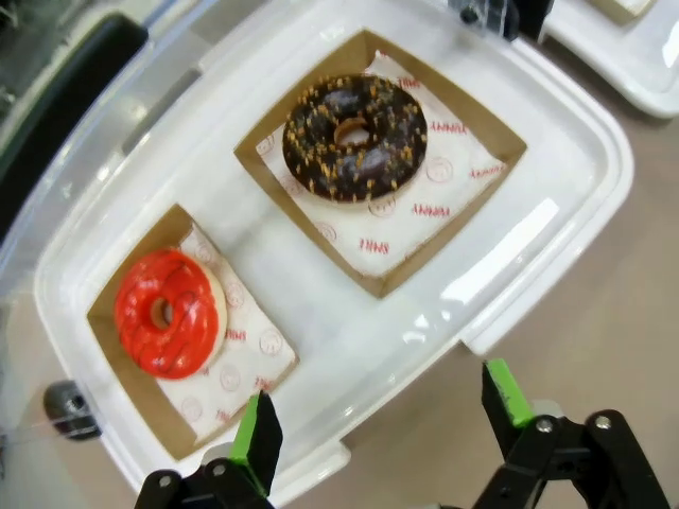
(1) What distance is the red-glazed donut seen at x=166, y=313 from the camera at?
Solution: 26.0 cm.
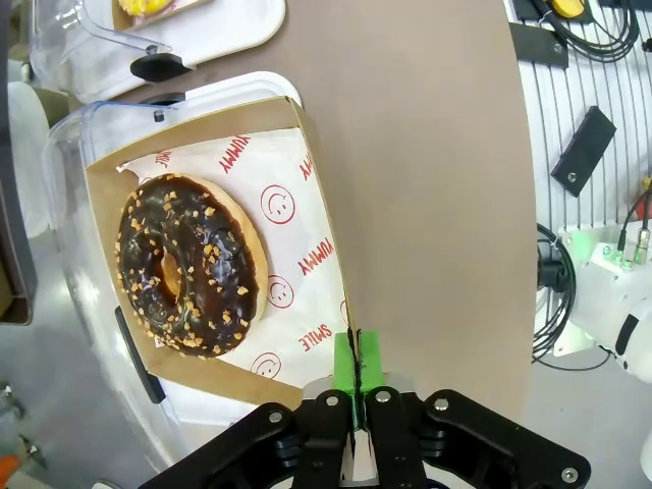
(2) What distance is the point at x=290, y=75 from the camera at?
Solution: 37.1 cm.
